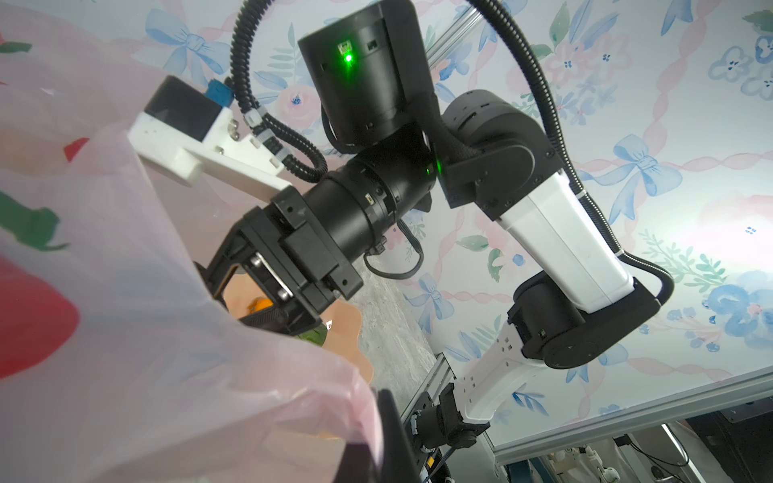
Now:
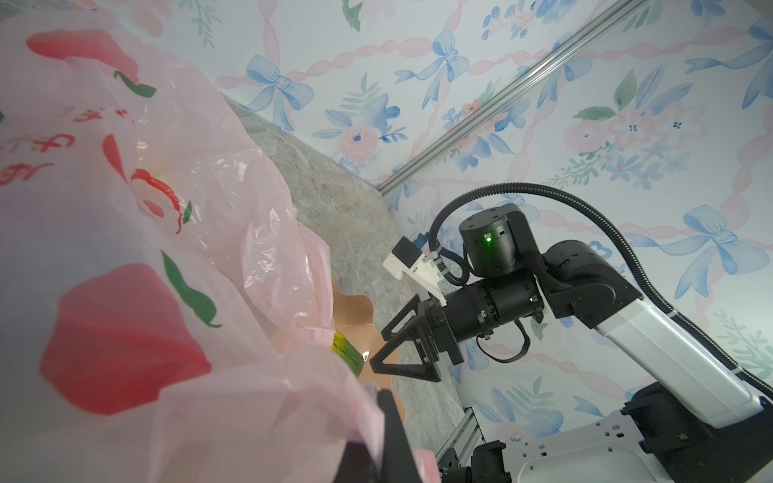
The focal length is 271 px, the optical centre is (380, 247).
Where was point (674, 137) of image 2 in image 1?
[604, 70]
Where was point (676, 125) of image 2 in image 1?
[605, 57]
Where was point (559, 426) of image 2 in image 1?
hidden
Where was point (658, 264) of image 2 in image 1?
[593, 196]
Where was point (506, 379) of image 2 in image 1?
[470, 322]
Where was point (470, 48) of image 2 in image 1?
out of view
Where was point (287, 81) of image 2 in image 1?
[199, 40]
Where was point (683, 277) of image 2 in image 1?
[614, 205]
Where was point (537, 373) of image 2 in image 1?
[497, 312]
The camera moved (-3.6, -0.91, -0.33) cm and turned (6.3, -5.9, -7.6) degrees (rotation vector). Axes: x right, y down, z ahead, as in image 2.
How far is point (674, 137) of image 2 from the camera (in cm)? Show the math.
Match in image 1: (604, 70)
Lens distortion: small, but non-square pixels can throw off triangulation
Depth ~ 61.8 cm
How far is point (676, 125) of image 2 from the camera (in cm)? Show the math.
Match in image 1: (605, 57)
Lens distortion: small, but non-square pixels can throw off triangulation
Depth ~ 61.8 cm
